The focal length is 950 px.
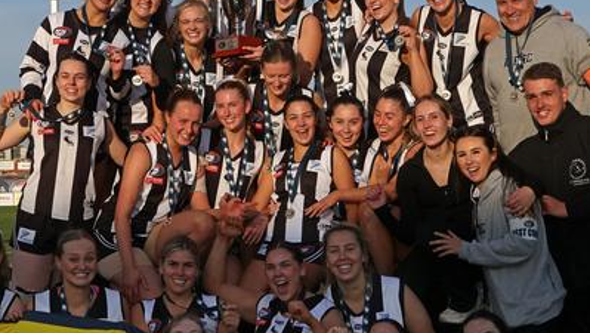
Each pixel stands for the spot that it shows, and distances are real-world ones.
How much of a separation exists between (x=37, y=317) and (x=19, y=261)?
148 centimetres

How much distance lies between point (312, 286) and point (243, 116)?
1.05 metres

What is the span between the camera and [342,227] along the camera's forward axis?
4.49 meters

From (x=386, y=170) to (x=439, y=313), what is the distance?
2.75 ft

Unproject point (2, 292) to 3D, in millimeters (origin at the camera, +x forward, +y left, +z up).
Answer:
(4468, 1409, -604)

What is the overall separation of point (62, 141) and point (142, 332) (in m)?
1.75

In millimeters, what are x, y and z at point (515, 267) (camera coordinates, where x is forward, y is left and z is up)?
(4783, -1099, -503)

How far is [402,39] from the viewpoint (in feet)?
18.4

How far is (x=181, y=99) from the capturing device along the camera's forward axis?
17.5 ft

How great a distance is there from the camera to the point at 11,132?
5.61 m

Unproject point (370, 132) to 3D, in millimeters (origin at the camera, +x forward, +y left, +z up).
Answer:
(5870, -462, 208)

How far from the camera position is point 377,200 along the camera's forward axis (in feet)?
16.6

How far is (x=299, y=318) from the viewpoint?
14.3 ft

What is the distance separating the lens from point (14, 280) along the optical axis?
18.1ft

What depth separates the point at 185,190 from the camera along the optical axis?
213 inches

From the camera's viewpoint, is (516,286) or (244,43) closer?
(516,286)

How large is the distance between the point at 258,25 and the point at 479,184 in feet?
7.11

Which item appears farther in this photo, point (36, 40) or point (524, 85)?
point (36, 40)

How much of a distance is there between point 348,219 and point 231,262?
0.69 m

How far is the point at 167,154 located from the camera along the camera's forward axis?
539 centimetres
